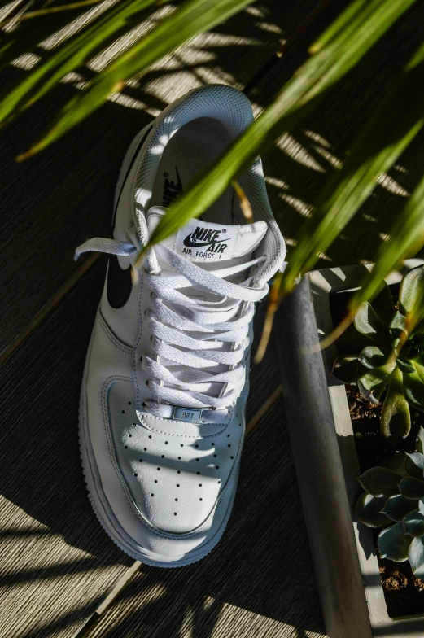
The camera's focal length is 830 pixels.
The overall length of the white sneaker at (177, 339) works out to 30 cm.
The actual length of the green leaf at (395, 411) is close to 5 cm.
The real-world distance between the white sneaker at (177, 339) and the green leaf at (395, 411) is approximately 14 cm.
